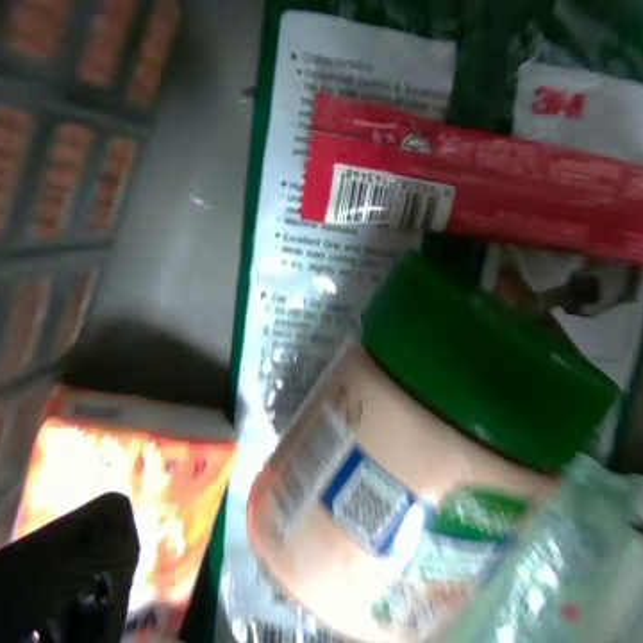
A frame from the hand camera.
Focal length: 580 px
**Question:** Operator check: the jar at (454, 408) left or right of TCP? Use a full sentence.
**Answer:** The side of the gripper that the jar at (454, 408) is on is the right.

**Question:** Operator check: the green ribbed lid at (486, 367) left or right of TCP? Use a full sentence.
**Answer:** The side of the gripper that the green ribbed lid at (486, 367) is on is the right.

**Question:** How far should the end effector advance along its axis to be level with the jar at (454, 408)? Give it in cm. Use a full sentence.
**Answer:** Only counting the approach direction, the jar at (454, 408) is forward of the fingertip plane by 3.1 cm.

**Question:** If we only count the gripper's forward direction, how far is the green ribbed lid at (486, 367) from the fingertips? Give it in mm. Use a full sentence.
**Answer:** In the gripper's forward direction, the gap from the tips to the green ribbed lid at (486, 367) measures 35 mm.

